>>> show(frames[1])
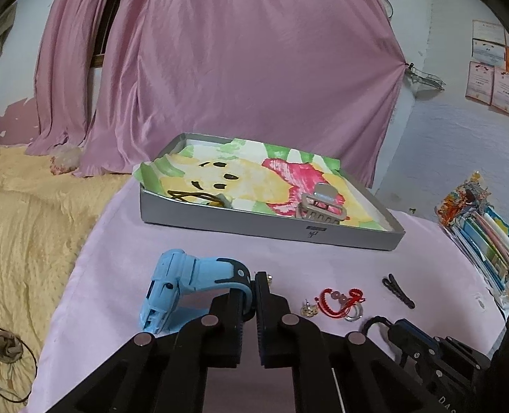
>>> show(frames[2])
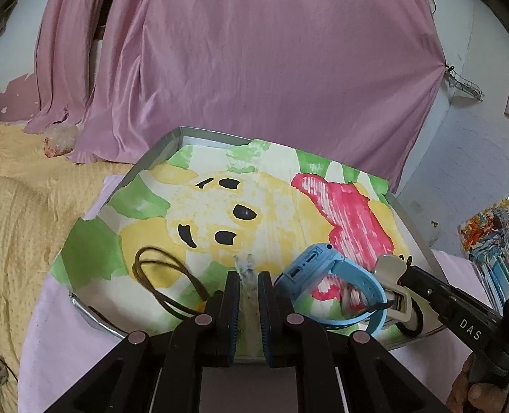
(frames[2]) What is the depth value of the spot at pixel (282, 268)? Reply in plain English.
Seen from the camera, the spot at pixel (282, 268) lies at a depth of 16.9 cm.
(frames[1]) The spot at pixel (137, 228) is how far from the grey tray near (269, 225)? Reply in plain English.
The distance from the grey tray near (269, 225) to the spot at pixel (137, 228) is 13.2 cm.
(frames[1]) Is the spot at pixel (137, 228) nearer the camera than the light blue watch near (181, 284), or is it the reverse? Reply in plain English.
In the comparison between the spot at pixel (137, 228) and the light blue watch near (181, 284), the closer to the camera is the light blue watch near (181, 284).
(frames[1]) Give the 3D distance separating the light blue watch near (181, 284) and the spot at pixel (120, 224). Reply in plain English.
The direct distance between the light blue watch near (181, 284) and the spot at pixel (120, 224) works out to 14.0 cm.
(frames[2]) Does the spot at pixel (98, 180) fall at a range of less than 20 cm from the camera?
No.
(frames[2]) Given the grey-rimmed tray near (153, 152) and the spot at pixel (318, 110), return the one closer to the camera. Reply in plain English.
Of the grey-rimmed tray near (153, 152) and the spot at pixel (318, 110), the lower depth value goes to the grey-rimmed tray near (153, 152).
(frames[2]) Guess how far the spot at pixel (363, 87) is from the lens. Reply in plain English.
The spot at pixel (363, 87) appears at a camera distance of 77.6 cm.
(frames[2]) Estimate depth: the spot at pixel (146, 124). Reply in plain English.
The image puts the spot at pixel (146, 124) at a depth of 61.0 cm.
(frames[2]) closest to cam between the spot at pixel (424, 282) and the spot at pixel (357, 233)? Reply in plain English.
Of the spot at pixel (424, 282) and the spot at pixel (357, 233), the shallower in depth is the spot at pixel (424, 282).
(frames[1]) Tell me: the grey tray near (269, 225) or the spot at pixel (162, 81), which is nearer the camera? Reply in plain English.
The nearer to the camera, of the grey tray near (269, 225) and the spot at pixel (162, 81), is the grey tray near (269, 225).
